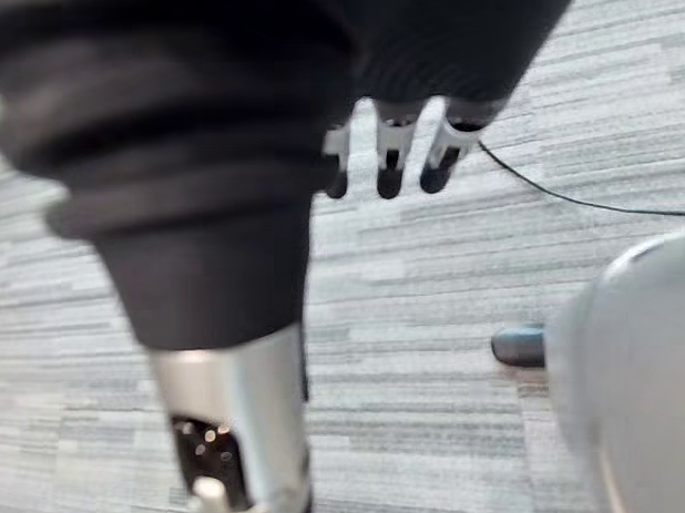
Operator: Please compute the straight-line distance between the spot at column 433, row 279 and the spot at column 297, row 412. Answer in centimeters.
Robot: Looks like 52.8 centimeters.
Operator: Depth to the spot at column 297, row 412, please. Answer in centimeters.
Robot: 6.0 centimeters from the camera.
Operator: Compute the depth of the spot at column 524, row 167 in camera coordinates. Answer in centimeters.
Robot: 57.0 centimeters, roughly.
Operator: What's the depth of the spot at column 98, row 165 in this frame? Answer in centimeters.
Robot: I'd estimate 4.2 centimeters.
Operator: Tell me how much more distant the spot at column 466, row 176 is than the spot at column 272, row 379. Answer in centimeters.
Robot: Estimated 54.0 centimeters.
Operator: Find which of the spot at column 433, row 279 and the spot at column 436, row 31 lies farther from the camera.
Robot: The spot at column 433, row 279 is deeper.
Operator: In the actual world, the spot at column 466, row 176 is how far from the spot at column 436, row 31? Answer in centimeters.
Robot: 58.6 centimeters
